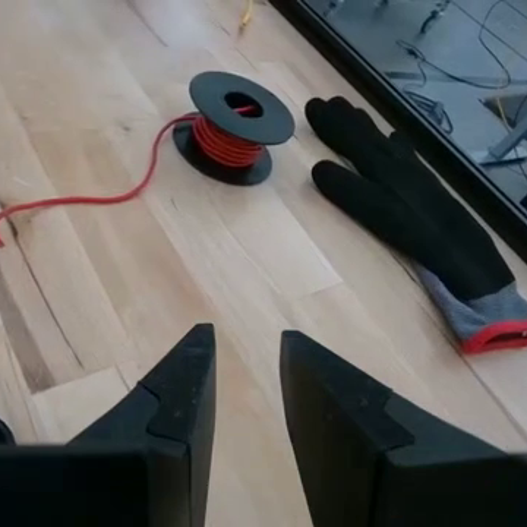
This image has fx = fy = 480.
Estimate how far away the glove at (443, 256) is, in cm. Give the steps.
Physical span ≈ 21.6 cm
Opposite edges: (308, 104), (523, 346)
Apparent span = √((523 - 308)² + (346 - 104)²) = 324 px
Distance from the camera = focal length · physical span / apparent span = 480 · 21.6 / 324 = 32.0 cm
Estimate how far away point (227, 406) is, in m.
0.20
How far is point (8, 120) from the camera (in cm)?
25.1
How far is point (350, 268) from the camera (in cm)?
27.7
